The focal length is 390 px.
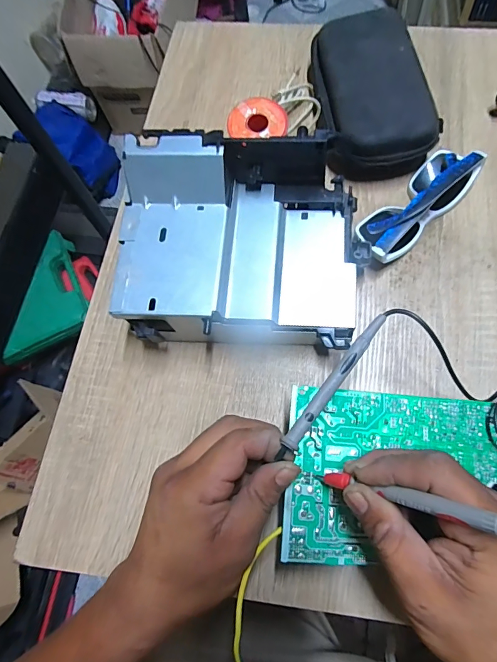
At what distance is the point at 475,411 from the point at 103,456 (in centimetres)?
29.4

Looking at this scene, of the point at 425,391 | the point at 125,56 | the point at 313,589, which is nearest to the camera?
the point at 313,589

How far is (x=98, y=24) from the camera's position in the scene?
4.270ft

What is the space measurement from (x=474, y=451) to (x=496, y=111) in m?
0.346

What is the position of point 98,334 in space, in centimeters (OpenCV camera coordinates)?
(-13.1, 0.5, 36.7)

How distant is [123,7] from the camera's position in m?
1.332

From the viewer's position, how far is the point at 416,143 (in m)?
0.350

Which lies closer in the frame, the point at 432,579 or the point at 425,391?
the point at 432,579

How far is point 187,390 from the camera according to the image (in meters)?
0.336

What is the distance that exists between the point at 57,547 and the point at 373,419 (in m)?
0.257

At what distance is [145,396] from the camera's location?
34.0 centimetres

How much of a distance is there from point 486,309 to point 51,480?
0.389 metres

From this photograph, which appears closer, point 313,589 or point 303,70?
point 313,589

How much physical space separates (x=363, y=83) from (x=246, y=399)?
0.308 metres

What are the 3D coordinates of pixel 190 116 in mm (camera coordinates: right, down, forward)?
(-59, -228, 445)

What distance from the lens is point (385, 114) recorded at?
354 millimetres

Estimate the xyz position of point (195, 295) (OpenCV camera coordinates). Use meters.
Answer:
(-0.038, -0.025, 0.301)

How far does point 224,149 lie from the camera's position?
0.306 m

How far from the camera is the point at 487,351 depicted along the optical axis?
0.310 m

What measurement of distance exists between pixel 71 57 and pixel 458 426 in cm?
141.6

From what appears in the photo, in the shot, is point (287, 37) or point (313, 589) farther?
point (287, 37)

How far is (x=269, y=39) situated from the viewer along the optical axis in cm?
47.6

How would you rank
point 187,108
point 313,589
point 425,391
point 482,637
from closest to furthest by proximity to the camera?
point 482,637, point 313,589, point 425,391, point 187,108
